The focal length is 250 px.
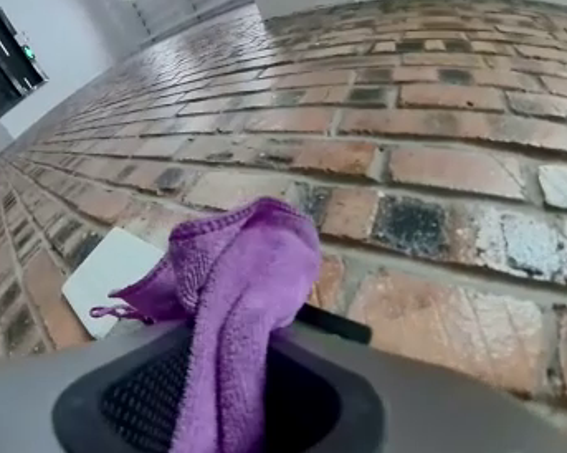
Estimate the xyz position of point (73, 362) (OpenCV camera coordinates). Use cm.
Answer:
(-5.6, 4.1, 5.1)

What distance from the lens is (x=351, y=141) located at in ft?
0.757

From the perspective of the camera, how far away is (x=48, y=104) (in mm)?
3023

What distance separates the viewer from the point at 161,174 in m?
0.283

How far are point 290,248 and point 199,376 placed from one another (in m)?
0.065

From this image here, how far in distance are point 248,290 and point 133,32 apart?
643.8 centimetres

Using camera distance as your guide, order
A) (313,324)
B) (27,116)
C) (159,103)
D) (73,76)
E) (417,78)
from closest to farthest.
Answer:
(313,324)
(417,78)
(159,103)
(27,116)
(73,76)

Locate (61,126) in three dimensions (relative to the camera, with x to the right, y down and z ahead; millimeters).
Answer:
(-1141, -515, 911)

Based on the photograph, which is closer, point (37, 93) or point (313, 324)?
point (313, 324)

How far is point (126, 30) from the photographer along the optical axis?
145.81 inches

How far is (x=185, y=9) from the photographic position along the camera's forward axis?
3.392 m

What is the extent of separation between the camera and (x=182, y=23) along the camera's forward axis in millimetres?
3530

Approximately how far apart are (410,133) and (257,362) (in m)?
0.226

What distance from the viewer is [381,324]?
13.2cm

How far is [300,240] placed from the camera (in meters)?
0.118

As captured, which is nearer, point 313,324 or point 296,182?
point 313,324

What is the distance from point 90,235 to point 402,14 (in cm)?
78.1

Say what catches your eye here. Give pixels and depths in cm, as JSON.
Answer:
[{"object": "cloth", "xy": [228, 323], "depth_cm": 9.1}, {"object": "panel", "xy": [108, 273], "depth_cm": 18.6}]
